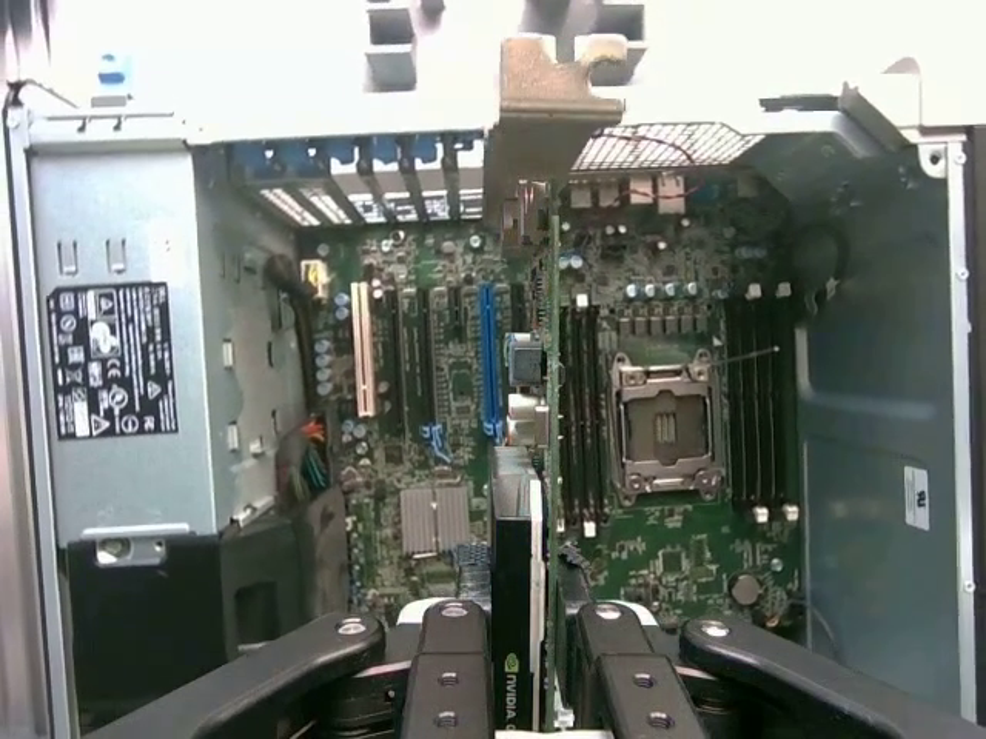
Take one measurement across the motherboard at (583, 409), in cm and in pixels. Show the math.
True size: about 31.2 cm
Opposite edges: (324, 427), (793, 395)
Apparent size = sqrt((793 - 324)^2 + (427 - 395)^2) = 470 px
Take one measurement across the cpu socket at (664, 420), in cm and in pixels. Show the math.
True size: about 8.4 cm
Opposite edges: (661, 366), (668, 491)
Apparent size = sqrt((668 - 661)^2 + (491 - 366)^2) = 125 px
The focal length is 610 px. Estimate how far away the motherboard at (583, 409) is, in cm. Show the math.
Depth = focal length * true size / apparent size = 610 * 31.2 / 470 = 40.5 cm
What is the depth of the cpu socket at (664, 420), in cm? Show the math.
Depth = focal length * true size / apparent size = 610 * 8.4 / 125 = 41.0 cm
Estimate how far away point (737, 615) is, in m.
0.414
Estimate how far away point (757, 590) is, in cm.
40.9
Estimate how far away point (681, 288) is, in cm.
40.5
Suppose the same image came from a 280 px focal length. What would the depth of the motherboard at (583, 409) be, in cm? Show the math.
Depth = focal length * true size / apparent size = 280 * 31.2 / 470 = 18.6 cm
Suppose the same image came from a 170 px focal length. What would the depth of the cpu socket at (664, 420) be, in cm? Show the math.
Depth = focal length * true size / apparent size = 170 * 8.4 / 125 = 11.4 cm
